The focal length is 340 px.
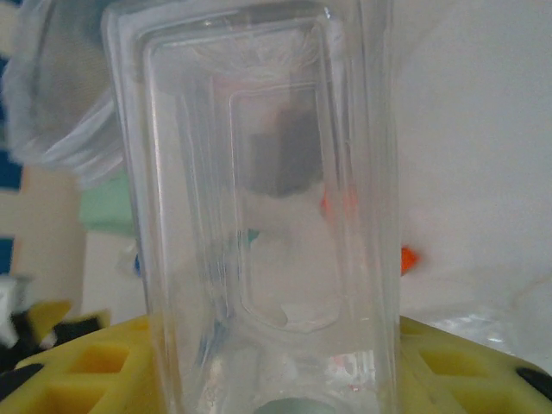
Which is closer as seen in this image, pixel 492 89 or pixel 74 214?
pixel 492 89

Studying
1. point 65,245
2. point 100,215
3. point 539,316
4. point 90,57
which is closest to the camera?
point 539,316

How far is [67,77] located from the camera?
354 millimetres

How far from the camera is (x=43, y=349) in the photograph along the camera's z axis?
412 mm

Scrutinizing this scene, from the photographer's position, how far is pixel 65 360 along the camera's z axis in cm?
6.2

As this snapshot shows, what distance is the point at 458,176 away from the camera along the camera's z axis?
341 millimetres

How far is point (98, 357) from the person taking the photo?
2.64 inches

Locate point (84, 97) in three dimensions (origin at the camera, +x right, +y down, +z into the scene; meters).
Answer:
(-0.209, -0.121, 0.368)

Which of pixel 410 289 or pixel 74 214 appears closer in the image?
pixel 410 289

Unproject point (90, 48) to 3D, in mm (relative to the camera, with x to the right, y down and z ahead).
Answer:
(-206, -178, 378)

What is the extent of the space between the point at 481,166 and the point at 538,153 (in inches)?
1.78

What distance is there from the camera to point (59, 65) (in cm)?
35.0

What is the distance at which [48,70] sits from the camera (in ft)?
1.128

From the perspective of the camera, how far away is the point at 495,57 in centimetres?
33.9

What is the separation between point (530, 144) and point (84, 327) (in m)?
0.526

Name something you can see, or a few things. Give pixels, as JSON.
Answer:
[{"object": "clear square-sided plastic bottle", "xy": [276, 198]}]

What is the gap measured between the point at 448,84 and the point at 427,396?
38.5cm

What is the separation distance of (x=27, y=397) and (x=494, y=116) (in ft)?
1.297
